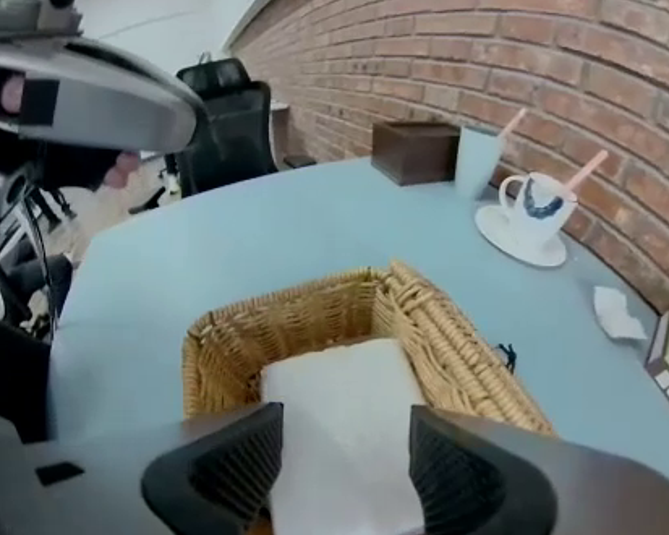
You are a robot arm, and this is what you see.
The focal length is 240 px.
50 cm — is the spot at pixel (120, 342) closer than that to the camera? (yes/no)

yes

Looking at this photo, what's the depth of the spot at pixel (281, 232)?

about 35.0 cm

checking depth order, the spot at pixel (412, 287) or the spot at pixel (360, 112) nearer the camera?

the spot at pixel (412, 287)

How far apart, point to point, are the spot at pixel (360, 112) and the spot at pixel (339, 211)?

about 65.5 cm

